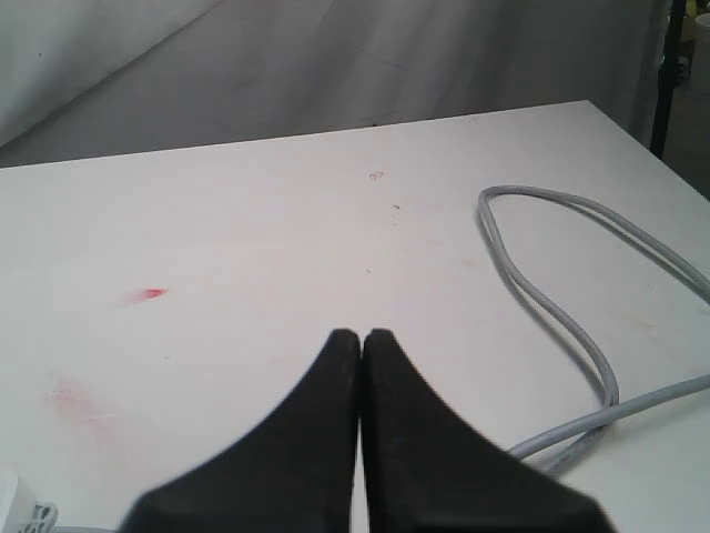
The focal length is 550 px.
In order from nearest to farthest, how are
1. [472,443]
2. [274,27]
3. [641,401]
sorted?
[472,443] → [641,401] → [274,27]

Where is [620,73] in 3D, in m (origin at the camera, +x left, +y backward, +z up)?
(-0.502, -1.038, 0.316)

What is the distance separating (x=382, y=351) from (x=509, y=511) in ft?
0.17

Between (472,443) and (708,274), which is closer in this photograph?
(472,443)

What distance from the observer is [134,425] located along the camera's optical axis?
0.33m

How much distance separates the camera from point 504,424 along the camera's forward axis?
31.1 cm

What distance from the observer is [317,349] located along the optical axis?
14.63 inches

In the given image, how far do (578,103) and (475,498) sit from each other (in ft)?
2.28

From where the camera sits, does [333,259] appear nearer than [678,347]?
No

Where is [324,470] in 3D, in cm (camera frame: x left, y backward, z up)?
(0.3, -6.3, -2.6)

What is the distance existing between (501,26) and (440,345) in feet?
2.51

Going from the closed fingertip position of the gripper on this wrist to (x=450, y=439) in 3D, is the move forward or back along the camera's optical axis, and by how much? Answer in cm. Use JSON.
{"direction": "back", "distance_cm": 4.7}

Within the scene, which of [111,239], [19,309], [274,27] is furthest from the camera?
[274,27]

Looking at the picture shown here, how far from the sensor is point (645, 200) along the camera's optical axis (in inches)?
19.02

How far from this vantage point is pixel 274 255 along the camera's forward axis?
0.47m

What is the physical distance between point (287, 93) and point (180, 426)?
0.73 metres

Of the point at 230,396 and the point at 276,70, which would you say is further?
the point at 276,70

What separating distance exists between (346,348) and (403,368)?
0.01 m

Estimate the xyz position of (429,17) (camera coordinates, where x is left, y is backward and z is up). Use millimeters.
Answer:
(-129, -928, 379)

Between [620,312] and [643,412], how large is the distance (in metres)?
0.08

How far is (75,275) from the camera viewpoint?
18.36 inches

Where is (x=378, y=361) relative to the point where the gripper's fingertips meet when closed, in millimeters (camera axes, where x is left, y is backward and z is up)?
(-3, 21, 12)

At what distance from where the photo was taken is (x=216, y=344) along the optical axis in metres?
0.38

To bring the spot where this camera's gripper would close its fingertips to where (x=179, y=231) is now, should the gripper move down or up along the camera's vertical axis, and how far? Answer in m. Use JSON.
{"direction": "up", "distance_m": 0.044}

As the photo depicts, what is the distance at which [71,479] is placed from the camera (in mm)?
306

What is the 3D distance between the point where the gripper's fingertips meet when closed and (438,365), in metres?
0.24

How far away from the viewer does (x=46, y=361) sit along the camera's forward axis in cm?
38.5
